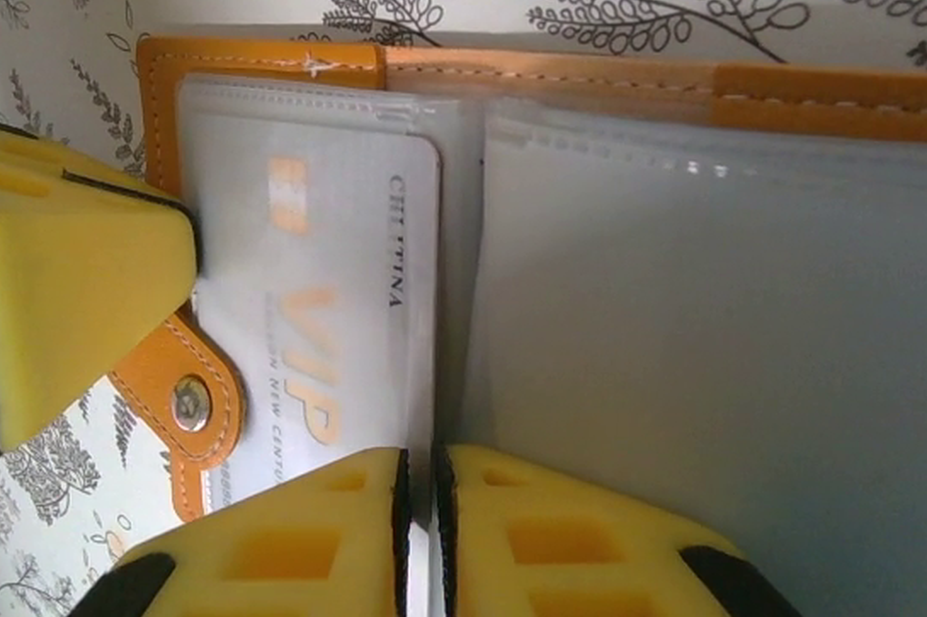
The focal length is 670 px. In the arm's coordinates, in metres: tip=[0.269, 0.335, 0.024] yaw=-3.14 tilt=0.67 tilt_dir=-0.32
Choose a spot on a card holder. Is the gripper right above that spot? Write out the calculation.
Card holder: at (864, 104)
Going straight down, the gripper lands at: (423, 475)
Gap right in the image ≈ 0.045 m
Gap up in the image ≈ 0.053 m
Image right, in the arm's axes = (cos(yaw), sin(yaw)) = (cos(-3.14), sin(-3.14)) = (-1.000, -0.002)
Image up, in the arm's axes = (-sin(yaw), cos(yaw)) = (0.002, -1.000)
Move = gap right × image right + gap up × image up = 0.045 × (-1.000, -0.002) + 0.053 × (0.002, -1.000) = (-0.045, -0.053) m
Target = tip + move = (0.269, 0.335) + (-0.045, -0.053) = (0.224, 0.282) m
Length of the move = √((-0.045)² + (-0.053)²) = 0.070 m
Lined up (within 0.02 m)? 0.070 ≥ 0.02, so no
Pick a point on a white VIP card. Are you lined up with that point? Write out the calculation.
White VIP card: at (317, 215)
Going straight down, the gripper lands at: (423, 475)
Gap right in the image ≈ -0.019 m
Gap up in the image ≈ 0.036 m
Image right, in the arm's axes = (cos(yaw), sin(yaw)) = (cos(-3.14), sin(-3.14)) = (-1.000, -0.002)
Image up, in the arm's axes = (-sin(yaw), cos(yaw)) = (0.002, -1.000)
Move = gap right × image right + gap up × image up = -0.019 × (-1.000, -0.002) + 0.036 × (0.002, -1.000) = (0.019, -0.036) m
Target = tip + move = (0.269, 0.335) + (0.019, -0.036) = (0.288, 0.299) m
Length of the move = √(0.019² + (-0.036)²) = 0.041 m
Lined up (within 0.02 m)? 0.041 ≥ 0.02, so no
